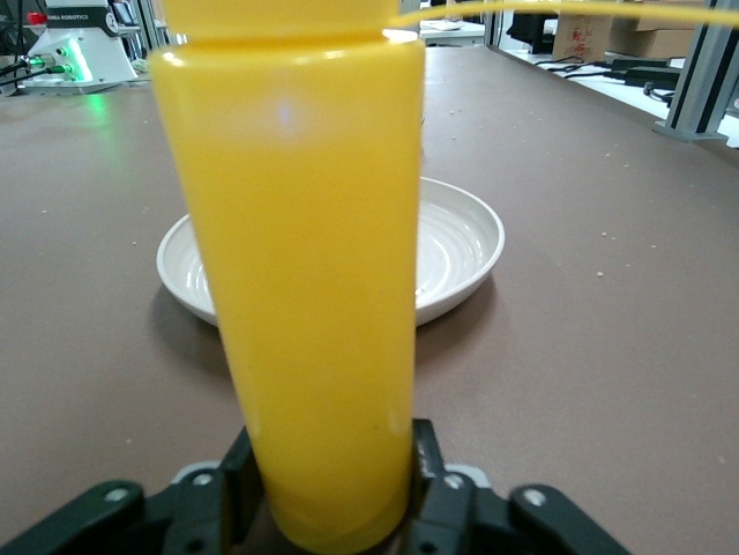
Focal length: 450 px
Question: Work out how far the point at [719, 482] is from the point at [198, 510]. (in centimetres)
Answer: 16.3 cm

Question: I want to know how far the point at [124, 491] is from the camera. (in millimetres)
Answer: 110 mm

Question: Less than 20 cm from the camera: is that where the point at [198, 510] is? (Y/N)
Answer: Y

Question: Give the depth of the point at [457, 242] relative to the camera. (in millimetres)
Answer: 279 mm

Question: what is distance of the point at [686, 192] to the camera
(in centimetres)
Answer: 36.6 cm

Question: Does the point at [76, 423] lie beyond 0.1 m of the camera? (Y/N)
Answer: Y

